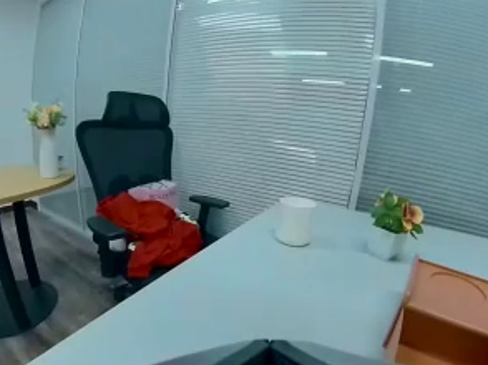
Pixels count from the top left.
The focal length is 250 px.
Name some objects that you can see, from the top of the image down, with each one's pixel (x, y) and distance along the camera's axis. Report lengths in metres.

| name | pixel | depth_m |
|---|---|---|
| potted flower plant | [43, 120] | 0.850 |
| black office chair | [130, 146] | 1.092 |
| white flower vase | [48, 166] | 0.937 |
| potted flower plant | [395, 218] | 0.462 |
| white cup | [294, 228] | 0.522 |
| red cloth | [163, 239] | 0.937 |
| white flower vase | [384, 244] | 0.501 |

